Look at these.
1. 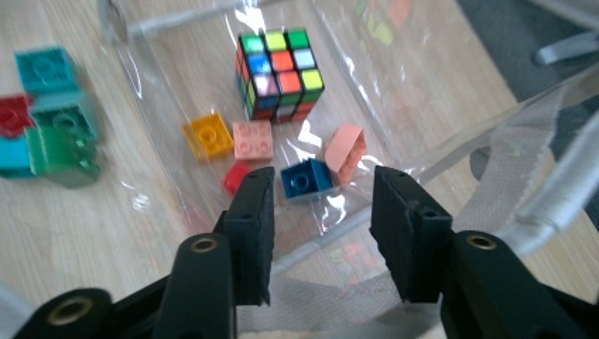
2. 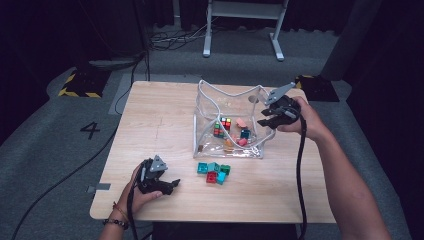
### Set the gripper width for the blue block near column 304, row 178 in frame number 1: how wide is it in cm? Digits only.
2.7

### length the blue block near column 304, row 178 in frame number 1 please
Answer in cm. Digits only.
4.0

